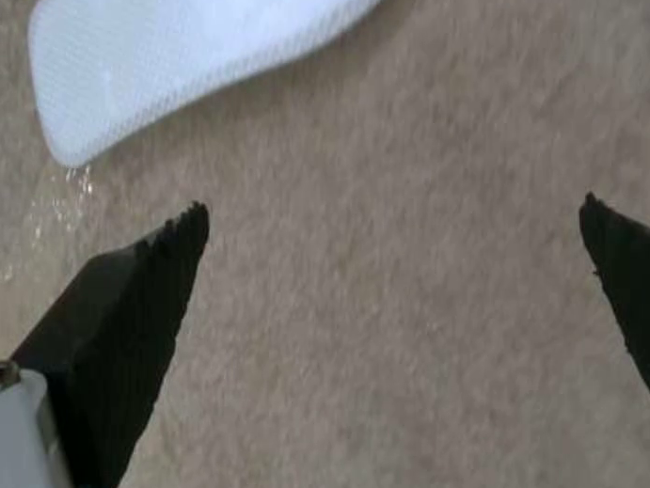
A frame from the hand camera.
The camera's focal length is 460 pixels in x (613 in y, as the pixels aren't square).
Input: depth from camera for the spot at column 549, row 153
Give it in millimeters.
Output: Roughly 190 millimeters.
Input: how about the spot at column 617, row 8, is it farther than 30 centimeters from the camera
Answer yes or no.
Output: No.
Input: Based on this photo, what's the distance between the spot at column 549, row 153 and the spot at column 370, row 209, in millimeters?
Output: Just about 84 millimeters.
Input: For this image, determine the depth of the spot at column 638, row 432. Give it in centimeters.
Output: 18.6 centimeters from the camera.
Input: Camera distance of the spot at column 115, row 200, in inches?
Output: About 11.5 inches.
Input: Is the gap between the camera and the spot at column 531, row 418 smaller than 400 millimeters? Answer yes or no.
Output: Yes.
